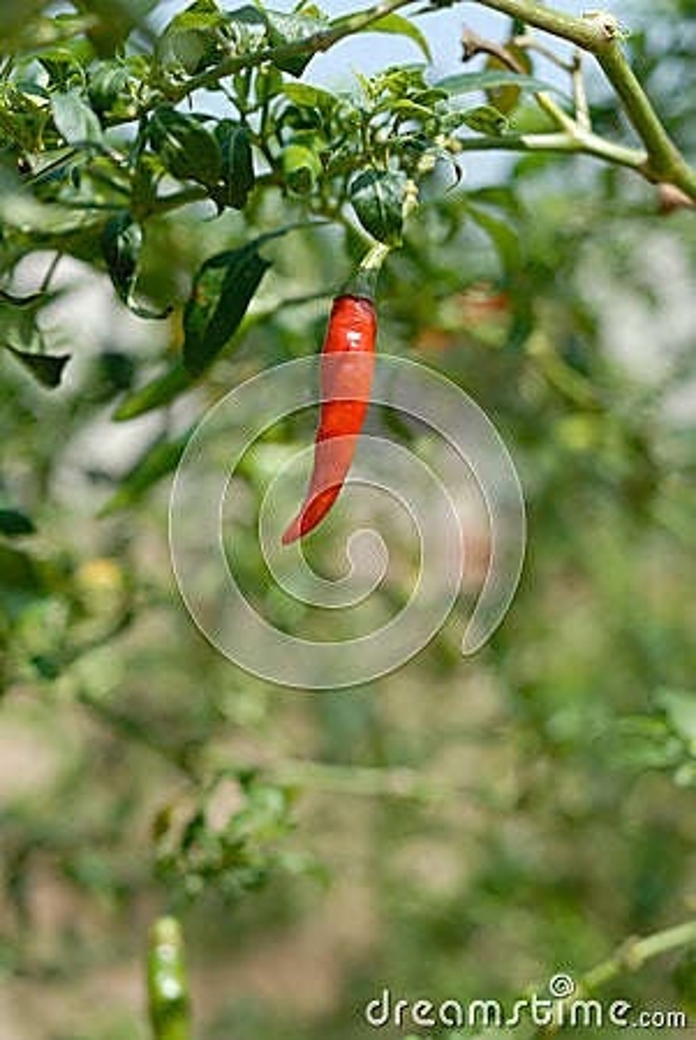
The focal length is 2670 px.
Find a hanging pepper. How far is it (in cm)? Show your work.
Pixel: (343, 382)
Endpoints: (297, 539), (408, 183)
Apparent size = √((408 - 297)² + (539 - 183)²) = 373 px
True size ≈ 7.9 cm
Distance = focal length · true size / apparent size = 2670 · 7.9 / 373 = 56.5 cm
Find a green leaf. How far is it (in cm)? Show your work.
Pixel: (220, 303)
Endpoints: (188, 370), (257, 239)
Apparent size = √((257 - 188)² + (370 - 239)²) = 148 px
True size ≈ 3.5 cm
Distance = focal length · true size / apparent size = 2670 · 3.5 / 148 = 63.1 cm
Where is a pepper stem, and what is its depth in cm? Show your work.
Pixel: (378, 255)
Endpoints: (354, 294), (417, 188)
Apparent size = √((417 - 354)² + (294 - 188)²) = 123 px
True size ≈ 2.6 cm
Distance = focal length · true size / apparent size = 2670 · 2.6 / 123 = 56.4 cm
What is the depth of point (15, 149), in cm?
59.4
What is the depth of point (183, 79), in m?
0.578
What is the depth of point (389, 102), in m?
0.591
